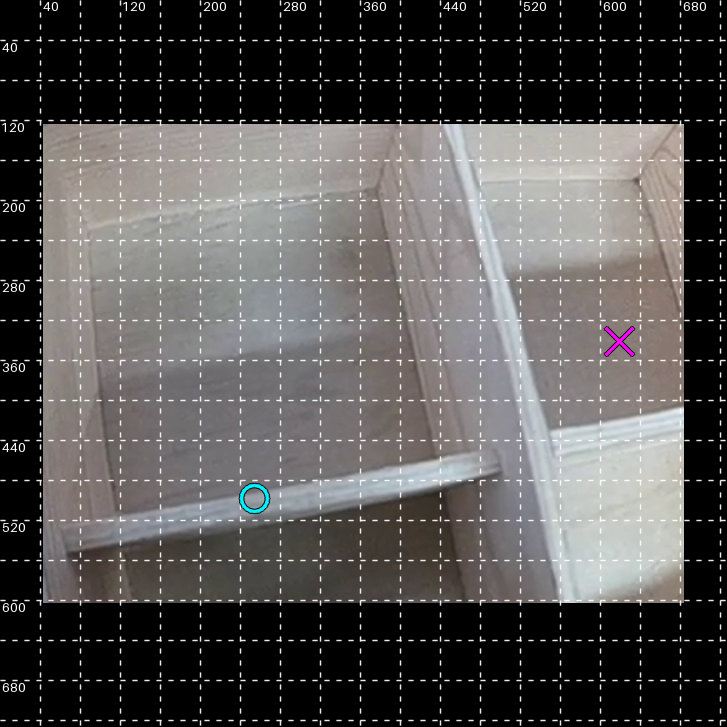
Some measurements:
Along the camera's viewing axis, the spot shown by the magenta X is 15.7 centimetres out.
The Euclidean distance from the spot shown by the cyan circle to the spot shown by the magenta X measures 10.3 centimetres.
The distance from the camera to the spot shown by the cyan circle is 9.9 centimetres.
